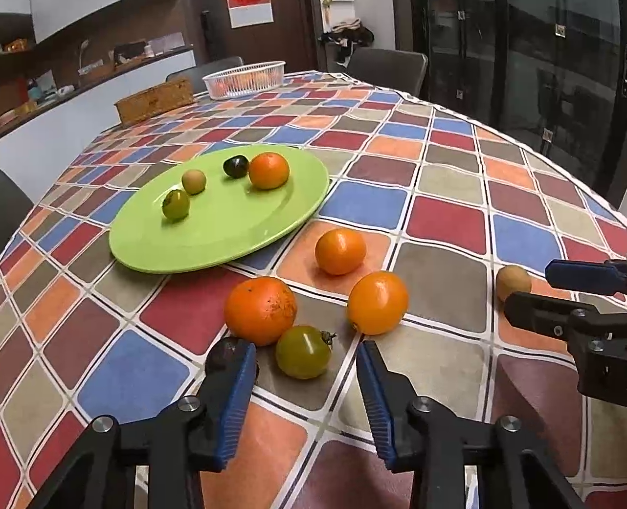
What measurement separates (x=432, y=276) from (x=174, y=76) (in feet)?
4.462

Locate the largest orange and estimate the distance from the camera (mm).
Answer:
(259, 310), 148 mm

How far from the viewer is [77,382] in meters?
0.146

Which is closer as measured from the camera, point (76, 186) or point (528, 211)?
point (528, 211)

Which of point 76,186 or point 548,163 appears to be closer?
point 548,163

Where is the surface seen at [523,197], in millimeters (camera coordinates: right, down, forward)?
(229, -65, 267)

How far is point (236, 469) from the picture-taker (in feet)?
0.367

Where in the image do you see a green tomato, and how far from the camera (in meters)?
(302, 351), 0.138 meters

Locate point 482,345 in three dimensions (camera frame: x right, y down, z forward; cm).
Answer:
(9.9, 5.2, 15.0)

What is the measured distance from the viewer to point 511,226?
230 mm

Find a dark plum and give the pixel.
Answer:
(225, 355)

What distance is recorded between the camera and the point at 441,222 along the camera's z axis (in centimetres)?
23.9

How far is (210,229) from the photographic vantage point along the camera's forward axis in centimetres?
25.3

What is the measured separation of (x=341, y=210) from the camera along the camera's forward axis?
0.262m

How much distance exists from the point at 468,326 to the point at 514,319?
0.121 feet

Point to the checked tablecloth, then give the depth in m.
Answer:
(446, 228), 0.232 m

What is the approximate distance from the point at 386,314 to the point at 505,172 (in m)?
0.294

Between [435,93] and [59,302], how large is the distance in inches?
81.90

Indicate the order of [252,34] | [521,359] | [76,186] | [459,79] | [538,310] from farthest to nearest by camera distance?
[252,34] > [459,79] > [76,186] > [521,359] > [538,310]

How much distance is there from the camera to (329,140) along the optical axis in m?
0.396

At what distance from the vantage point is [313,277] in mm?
204

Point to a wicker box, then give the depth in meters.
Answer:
(154, 100), 0.766 meters

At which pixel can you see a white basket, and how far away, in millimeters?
[244,78], 727 millimeters
